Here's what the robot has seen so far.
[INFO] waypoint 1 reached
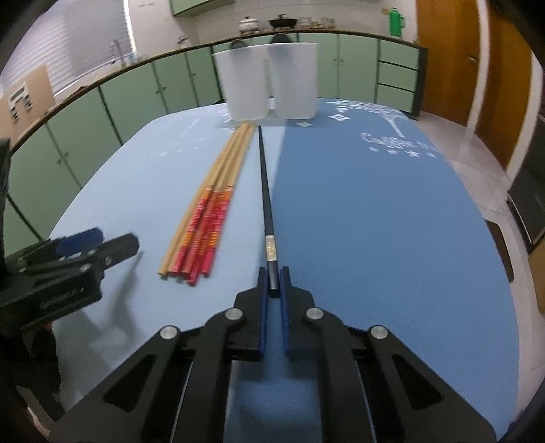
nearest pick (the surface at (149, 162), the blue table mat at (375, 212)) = blue table mat at (375, 212)
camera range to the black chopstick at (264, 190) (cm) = 17.6
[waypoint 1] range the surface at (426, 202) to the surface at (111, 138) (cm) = 162.3
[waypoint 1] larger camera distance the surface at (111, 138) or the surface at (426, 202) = surface at (111, 138)
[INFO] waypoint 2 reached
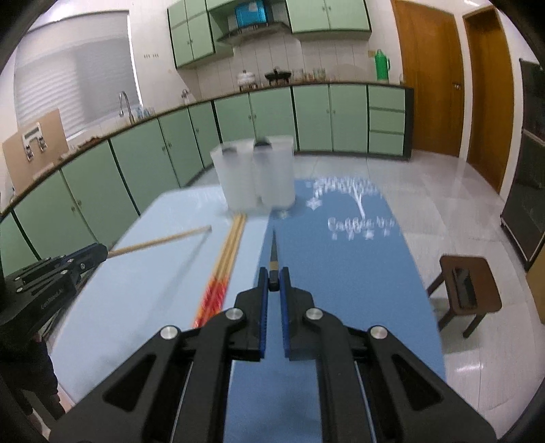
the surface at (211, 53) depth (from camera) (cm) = 175.1
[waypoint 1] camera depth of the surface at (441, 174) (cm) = 18.3
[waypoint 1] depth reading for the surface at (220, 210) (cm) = 16.9
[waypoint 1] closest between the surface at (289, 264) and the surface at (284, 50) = surface at (289, 264)
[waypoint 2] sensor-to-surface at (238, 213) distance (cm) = 40.9
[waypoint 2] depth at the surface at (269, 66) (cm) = 206.4
